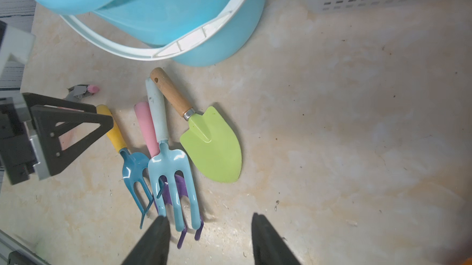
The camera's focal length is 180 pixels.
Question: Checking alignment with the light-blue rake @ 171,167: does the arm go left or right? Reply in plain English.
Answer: For the light-blue rake @ 171,167, it's left.

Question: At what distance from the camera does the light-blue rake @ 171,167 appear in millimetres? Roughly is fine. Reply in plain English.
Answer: Close to 260 millimeters.

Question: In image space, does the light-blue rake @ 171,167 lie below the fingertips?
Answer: No.

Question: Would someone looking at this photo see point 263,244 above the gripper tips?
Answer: No.

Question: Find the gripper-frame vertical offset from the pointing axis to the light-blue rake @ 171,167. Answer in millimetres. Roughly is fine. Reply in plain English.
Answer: Move 91 millimeters down.

